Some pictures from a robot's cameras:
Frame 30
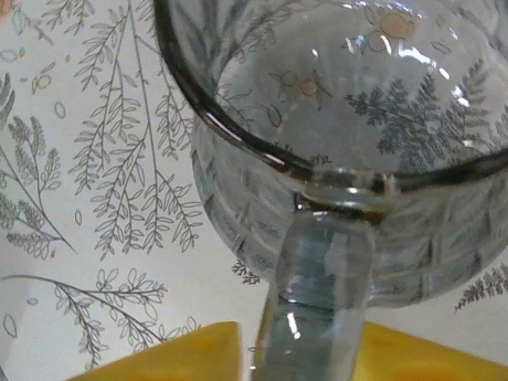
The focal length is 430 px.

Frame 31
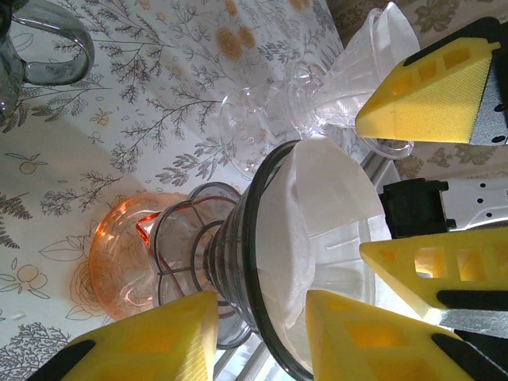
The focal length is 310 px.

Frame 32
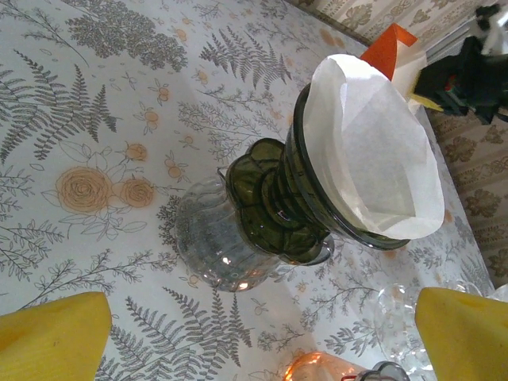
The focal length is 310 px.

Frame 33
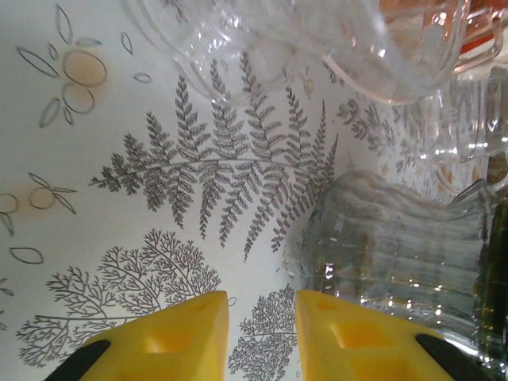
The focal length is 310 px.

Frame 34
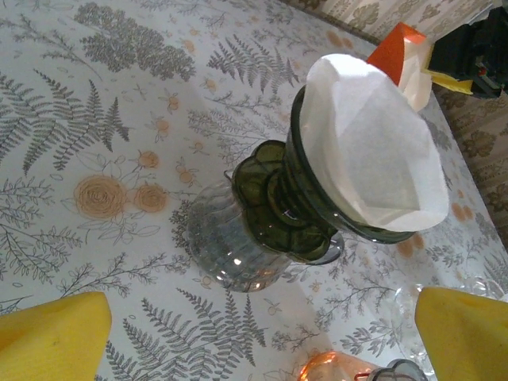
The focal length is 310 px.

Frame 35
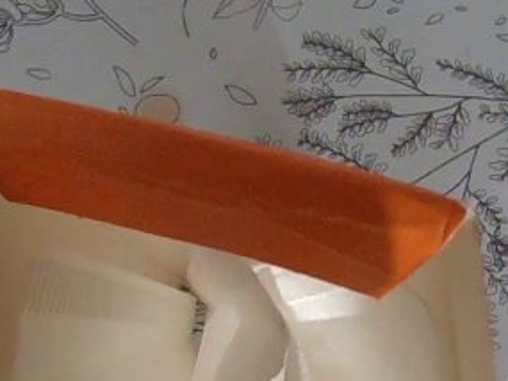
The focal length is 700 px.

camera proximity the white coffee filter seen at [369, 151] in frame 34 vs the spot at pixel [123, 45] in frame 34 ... white coffee filter seen at [369, 151] in frame 34
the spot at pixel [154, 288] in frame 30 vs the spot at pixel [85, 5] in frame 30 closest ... spot at pixel [154, 288] in frame 30
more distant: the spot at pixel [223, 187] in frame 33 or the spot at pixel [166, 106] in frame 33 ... spot at pixel [223, 187] in frame 33
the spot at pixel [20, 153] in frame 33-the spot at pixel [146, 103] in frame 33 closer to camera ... spot at pixel [20, 153] in frame 33
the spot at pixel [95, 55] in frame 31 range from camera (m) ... 0.24
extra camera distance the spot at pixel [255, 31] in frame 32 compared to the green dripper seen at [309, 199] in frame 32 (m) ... 0.31
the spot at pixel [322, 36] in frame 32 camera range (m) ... 0.58
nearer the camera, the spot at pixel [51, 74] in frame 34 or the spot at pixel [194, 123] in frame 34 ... spot at pixel [51, 74] in frame 34
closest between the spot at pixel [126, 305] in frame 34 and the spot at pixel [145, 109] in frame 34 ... spot at pixel [126, 305] in frame 34
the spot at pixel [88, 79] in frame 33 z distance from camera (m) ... 0.10
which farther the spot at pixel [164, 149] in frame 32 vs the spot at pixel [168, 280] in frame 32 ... spot at pixel [164, 149] in frame 32
